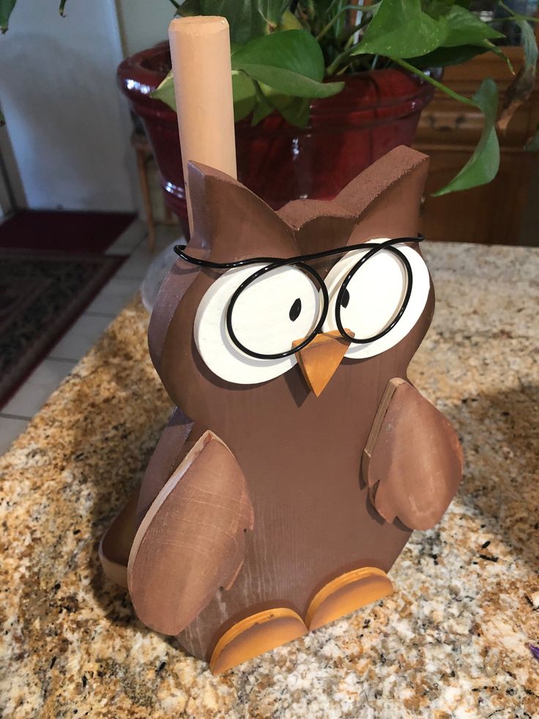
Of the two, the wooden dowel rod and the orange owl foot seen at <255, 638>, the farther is the orange owl foot.
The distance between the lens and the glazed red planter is 25.3 inches.
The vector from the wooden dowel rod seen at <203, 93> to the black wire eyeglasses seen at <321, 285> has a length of 4.4 inches.
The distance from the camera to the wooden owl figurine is 18.3 inches.
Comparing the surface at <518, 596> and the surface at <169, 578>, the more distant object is the surface at <518, 596>.
